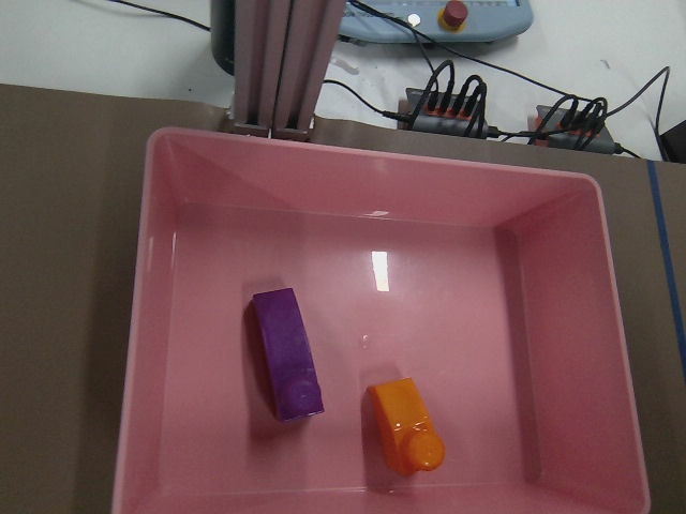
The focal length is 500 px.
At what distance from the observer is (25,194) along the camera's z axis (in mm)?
376

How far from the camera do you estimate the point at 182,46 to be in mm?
560

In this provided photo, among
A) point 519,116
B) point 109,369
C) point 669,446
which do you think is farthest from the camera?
point 519,116

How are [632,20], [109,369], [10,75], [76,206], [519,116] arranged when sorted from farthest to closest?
1. [632,20]
2. [519,116]
3. [10,75]
4. [76,206]
5. [109,369]

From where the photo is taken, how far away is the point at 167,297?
1.214 ft

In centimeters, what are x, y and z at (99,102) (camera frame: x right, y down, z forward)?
(-20.1, -13.0, 40.9)

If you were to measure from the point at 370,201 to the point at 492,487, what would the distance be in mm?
246

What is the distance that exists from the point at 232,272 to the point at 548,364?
27.0 cm

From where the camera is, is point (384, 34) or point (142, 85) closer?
point (142, 85)

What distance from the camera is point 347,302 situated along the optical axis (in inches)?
16.18

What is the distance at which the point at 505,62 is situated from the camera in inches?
26.04

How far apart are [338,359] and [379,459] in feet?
0.27

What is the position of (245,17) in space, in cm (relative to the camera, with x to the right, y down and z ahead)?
(-5.8, -14.3, 29.5)

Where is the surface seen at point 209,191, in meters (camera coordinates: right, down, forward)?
(-0.103, -0.053, 0.385)

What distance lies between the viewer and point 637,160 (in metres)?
0.53

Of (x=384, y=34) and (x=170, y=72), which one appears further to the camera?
(x=384, y=34)

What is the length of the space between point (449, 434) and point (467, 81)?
1.206ft

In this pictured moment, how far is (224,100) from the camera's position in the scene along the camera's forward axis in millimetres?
554

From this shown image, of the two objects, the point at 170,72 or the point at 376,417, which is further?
the point at 170,72

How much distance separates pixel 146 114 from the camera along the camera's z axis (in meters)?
0.41

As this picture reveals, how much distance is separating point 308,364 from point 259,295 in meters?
0.07

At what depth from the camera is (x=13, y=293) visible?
35.6 centimetres

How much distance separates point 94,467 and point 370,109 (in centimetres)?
45.5
